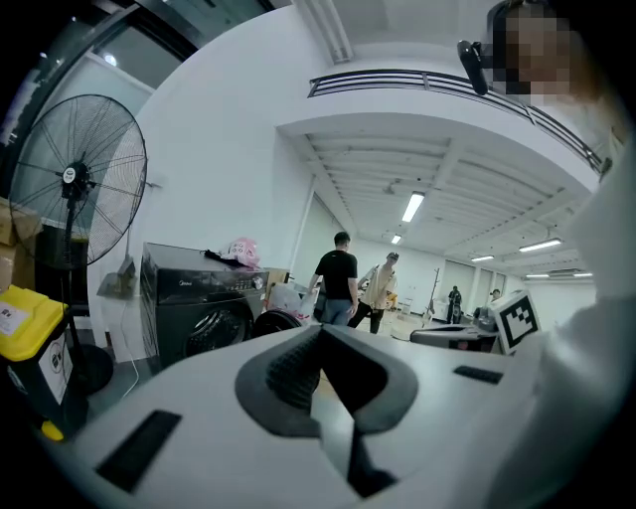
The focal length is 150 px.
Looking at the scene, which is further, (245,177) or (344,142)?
(344,142)

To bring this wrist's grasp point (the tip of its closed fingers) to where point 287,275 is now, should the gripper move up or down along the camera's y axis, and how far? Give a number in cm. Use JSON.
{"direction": "down", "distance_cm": 29.2}

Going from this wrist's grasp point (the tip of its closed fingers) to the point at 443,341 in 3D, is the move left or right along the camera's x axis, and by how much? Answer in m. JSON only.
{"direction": "right", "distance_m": 0.162}

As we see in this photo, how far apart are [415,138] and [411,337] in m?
2.057

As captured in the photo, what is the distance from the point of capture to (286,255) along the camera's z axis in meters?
2.313

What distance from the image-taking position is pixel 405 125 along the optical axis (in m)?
1.017

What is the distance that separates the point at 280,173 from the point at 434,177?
2226 millimetres

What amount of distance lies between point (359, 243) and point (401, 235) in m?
1.457

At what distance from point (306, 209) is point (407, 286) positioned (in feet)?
14.610

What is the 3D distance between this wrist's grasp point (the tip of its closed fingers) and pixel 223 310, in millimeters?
708

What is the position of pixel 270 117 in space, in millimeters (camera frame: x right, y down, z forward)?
(-550, -1552, 1315)

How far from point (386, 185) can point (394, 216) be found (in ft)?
4.689

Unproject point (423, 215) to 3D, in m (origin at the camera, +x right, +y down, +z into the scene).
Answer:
(2.374, -0.875, 2.943)

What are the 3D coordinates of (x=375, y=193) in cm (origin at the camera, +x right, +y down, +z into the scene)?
(116.7, -126.0, 289.3)

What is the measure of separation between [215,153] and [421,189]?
2.926 meters

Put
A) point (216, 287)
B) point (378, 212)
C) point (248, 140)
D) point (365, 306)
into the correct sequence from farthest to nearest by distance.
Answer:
point (378, 212) → point (365, 306) → point (248, 140) → point (216, 287)

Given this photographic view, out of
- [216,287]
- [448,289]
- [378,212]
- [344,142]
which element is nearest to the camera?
[216,287]

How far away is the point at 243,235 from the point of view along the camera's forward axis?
1486mm

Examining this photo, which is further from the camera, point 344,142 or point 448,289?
point 448,289

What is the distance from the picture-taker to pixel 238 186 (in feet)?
4.170

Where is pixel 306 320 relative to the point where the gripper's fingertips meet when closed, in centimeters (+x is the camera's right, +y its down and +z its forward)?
(-15.4, 72.7, 154.5)

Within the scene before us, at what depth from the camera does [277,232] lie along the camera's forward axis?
6.551 ft

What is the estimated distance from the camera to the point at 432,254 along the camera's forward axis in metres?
4.805

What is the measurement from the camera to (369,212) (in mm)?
3944

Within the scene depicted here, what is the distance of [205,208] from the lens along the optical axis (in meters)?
1.035

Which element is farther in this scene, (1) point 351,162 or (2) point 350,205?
(2) point 350,205

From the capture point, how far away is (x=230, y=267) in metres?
0.678
